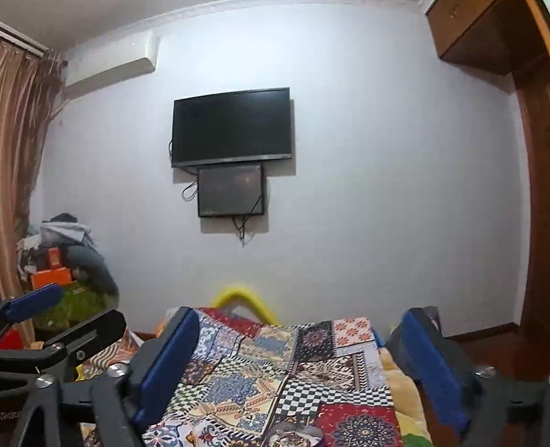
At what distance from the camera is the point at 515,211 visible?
4.954ft

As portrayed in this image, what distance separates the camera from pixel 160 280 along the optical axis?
1.734m

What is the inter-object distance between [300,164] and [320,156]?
5.03 inches

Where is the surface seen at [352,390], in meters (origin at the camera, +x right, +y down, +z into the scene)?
(0.182, 0.405, 0.589)

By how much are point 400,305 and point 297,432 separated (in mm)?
1439

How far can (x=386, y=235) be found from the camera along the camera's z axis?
1.605 metres

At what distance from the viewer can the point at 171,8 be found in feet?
5.367

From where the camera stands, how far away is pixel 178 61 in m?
1.679

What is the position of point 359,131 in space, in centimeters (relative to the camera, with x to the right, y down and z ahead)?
(49.5, -55.7, 159.7)

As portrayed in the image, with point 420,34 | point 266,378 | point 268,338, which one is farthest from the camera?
point 420,34

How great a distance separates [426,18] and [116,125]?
7.915ft

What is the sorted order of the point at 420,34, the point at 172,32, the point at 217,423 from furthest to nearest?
1. the point at 172,32
2. the point at 420,34
3. the point at 217,423

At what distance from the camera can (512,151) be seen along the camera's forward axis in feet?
4.892

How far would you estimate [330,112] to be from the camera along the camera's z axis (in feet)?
5.277

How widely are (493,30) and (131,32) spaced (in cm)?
252.0

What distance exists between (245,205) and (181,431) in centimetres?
129.3

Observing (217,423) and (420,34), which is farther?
(420,34)

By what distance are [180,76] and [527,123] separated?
2460mm

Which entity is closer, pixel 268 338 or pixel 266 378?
pixel 266 378

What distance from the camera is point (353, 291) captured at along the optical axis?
1.634 meters

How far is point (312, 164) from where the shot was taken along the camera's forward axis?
1.629m

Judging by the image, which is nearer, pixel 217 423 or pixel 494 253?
pixel 217 423

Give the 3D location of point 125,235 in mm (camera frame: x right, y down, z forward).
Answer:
(-1019, 69, 1742)
